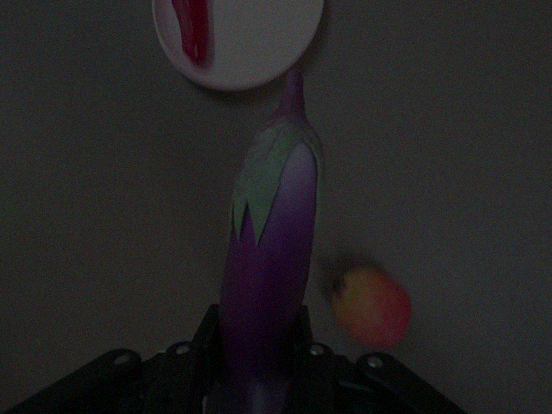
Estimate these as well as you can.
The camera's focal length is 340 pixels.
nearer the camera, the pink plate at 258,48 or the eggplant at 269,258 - the eggplant
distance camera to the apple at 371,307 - 12.1 inches
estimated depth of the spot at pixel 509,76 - 13.5 inches
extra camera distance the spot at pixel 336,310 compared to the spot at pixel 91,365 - 8.9 inches
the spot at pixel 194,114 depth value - 16.0 inches
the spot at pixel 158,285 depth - 16.8 inches
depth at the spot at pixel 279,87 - 15.1 inches
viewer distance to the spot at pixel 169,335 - 16.9 inches
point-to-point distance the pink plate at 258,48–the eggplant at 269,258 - 13.0 inches
